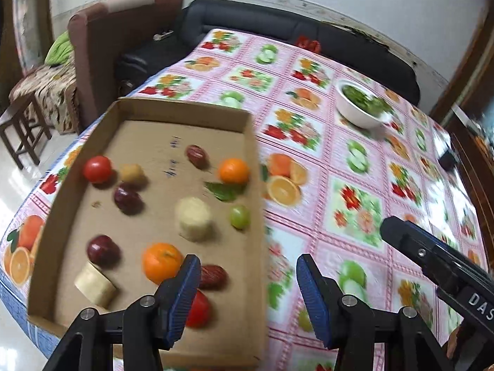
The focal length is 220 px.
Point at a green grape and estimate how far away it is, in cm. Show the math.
Location: (239, 216)
Opposite edges: (239, 205), (239, 230)
Apparent size = 230 − 205 = 25 px
Actual size ≈ 2.6 cm
Distance = focal length × actual size / apparent size = 220 × 2.6 / 25 = 22.9 cm
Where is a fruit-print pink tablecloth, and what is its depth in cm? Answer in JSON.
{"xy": [329, 183], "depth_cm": 29.7}
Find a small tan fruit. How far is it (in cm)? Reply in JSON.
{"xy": [131, 173], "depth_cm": 20.5}
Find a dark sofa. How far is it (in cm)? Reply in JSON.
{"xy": [258, 18], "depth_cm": 107.1}
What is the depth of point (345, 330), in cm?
6.3
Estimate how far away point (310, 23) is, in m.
1.054
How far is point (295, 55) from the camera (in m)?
0.463
